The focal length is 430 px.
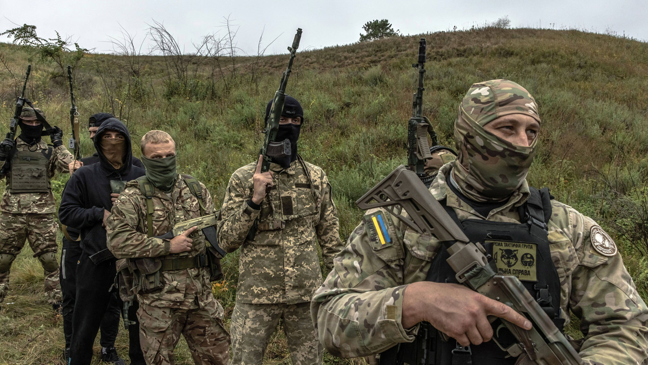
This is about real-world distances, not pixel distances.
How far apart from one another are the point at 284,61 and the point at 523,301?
64.4ft

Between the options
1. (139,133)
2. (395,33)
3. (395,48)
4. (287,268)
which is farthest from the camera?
(395,33)

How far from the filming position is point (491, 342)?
1444 millimetres

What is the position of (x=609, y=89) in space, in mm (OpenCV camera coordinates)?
(7752, -2525, 11555)

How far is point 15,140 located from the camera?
558 centimetres

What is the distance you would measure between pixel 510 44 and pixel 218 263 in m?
16.4

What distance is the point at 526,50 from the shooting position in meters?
15.4

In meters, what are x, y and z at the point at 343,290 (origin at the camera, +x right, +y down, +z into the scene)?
(0.07, 0.38, 1.50)

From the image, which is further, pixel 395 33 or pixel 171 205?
pixel 395 33

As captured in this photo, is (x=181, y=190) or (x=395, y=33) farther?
(x=395, y=33)

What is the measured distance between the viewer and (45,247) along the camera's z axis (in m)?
5.35

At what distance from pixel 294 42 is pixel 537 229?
2.20m

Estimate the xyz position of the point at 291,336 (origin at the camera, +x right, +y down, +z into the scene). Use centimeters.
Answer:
(-23, 110, 305)

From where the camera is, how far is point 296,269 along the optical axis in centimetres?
302

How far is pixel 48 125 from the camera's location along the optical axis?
5.46 metres

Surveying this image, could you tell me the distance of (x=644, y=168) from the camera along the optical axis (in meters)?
6.27

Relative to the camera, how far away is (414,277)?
1532mm

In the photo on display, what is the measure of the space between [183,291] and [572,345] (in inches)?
97.6

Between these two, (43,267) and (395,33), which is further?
(395,33)

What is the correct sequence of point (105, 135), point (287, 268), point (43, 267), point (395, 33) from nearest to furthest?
point (287, 268) < point (105, 135) < point (43, 267) < point (395, 33)

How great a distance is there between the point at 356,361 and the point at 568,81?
11.8m

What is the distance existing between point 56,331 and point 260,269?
3.08m

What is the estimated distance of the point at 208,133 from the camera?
973 centimetres
